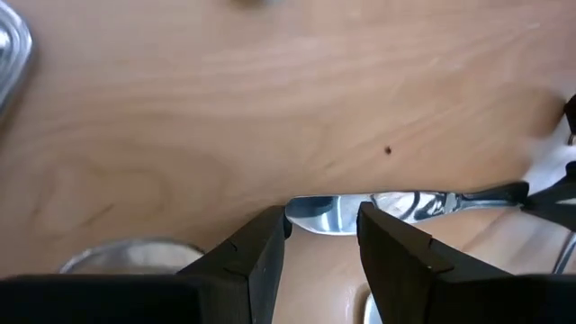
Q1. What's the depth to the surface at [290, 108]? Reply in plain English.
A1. Looks like 9.6 centimeters.

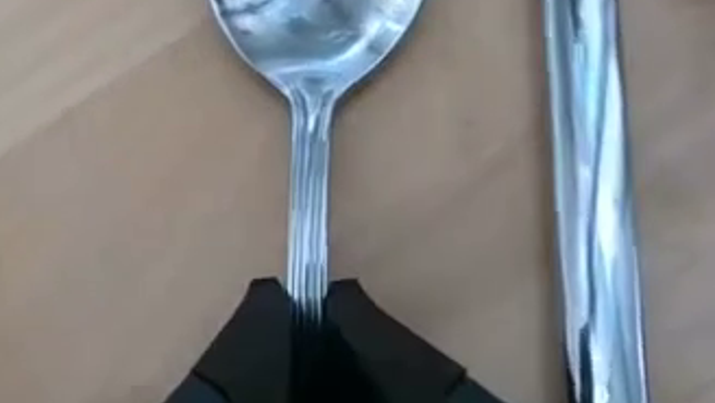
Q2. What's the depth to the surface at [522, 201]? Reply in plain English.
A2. Looks like 10.2 centimeters.

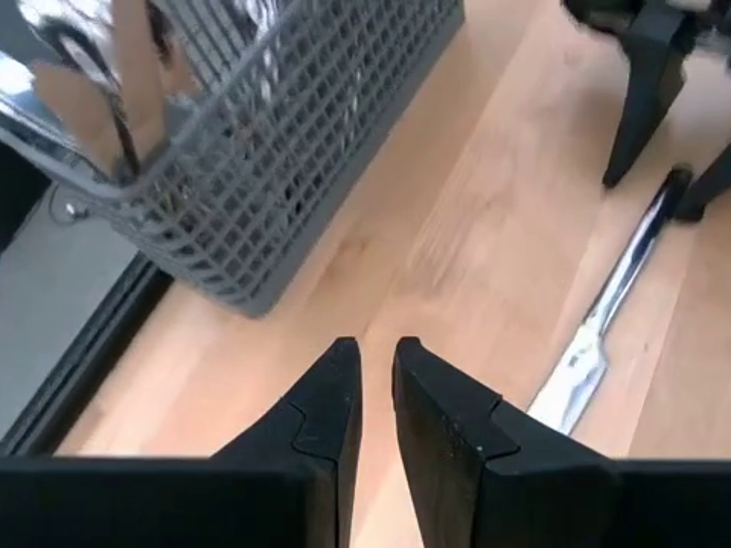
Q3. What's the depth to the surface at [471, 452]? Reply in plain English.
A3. Looks like 6.6 centimeters.

